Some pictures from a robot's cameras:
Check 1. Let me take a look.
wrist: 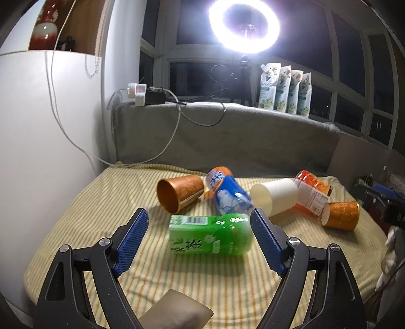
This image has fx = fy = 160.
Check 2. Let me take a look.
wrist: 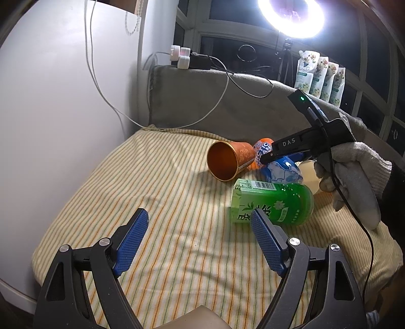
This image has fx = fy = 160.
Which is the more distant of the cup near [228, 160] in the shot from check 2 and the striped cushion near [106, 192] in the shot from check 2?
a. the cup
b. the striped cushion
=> a
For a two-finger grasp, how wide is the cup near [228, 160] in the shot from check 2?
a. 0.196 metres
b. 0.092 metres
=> b
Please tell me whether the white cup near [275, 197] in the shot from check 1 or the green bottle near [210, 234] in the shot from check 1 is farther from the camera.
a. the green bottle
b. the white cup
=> b
